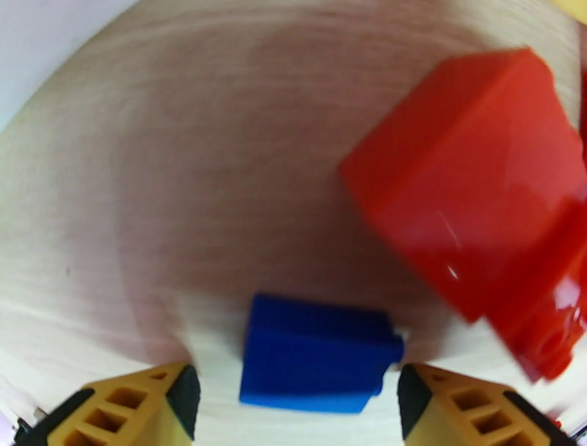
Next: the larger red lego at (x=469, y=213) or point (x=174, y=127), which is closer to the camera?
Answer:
The larger red lego at (x=469, y=213).
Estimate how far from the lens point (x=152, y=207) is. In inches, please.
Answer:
2.8 in.
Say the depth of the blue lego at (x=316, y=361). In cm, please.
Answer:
7.1 cm.
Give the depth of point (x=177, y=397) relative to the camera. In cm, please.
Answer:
7.3 cm.
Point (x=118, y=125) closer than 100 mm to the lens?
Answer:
Yep.
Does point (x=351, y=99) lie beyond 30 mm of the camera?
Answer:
Yep.
